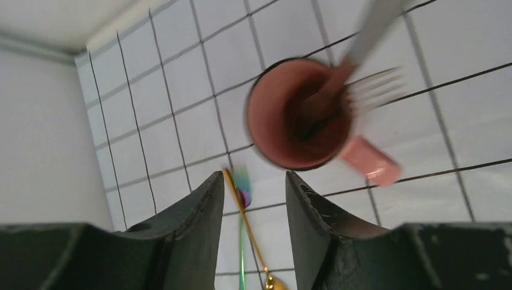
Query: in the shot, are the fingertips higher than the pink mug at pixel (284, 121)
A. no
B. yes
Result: A. no
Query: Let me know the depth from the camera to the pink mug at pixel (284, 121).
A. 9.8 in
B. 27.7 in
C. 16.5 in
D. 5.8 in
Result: A. 9.8 in
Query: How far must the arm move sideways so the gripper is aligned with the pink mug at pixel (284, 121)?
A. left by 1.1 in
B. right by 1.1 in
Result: B. right by 1.1 in
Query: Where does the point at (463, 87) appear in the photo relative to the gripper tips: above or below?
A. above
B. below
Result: A. above
